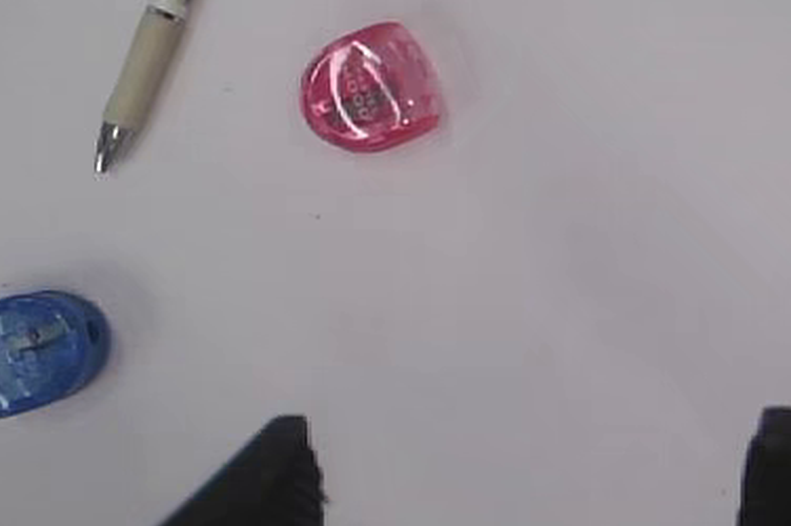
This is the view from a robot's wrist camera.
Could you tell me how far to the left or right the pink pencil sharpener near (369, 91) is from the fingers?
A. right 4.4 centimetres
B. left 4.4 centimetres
B
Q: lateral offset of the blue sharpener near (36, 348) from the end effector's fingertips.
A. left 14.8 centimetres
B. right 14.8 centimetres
A
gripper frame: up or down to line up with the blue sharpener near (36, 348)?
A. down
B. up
A
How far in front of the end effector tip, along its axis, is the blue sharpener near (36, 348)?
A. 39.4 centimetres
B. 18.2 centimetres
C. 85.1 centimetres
B
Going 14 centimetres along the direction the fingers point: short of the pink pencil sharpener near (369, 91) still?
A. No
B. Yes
B
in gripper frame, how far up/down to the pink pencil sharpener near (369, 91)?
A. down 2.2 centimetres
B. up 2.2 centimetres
A
